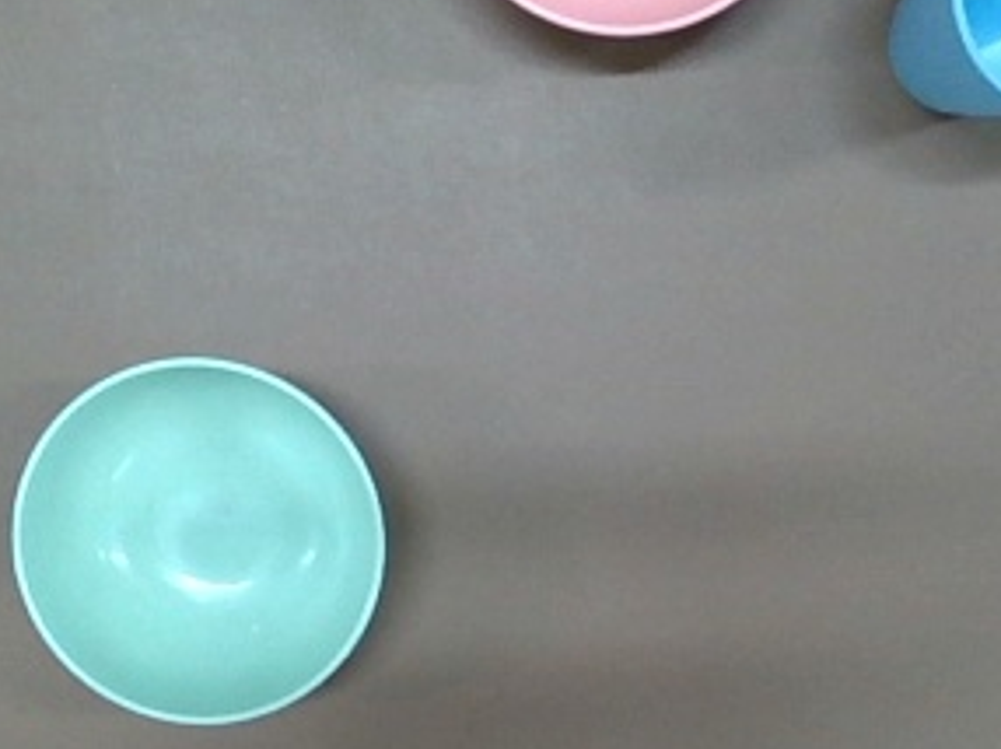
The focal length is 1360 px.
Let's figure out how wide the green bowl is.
Approximately 13.4 cm.
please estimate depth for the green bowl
Somewhere near 53.2 cm.
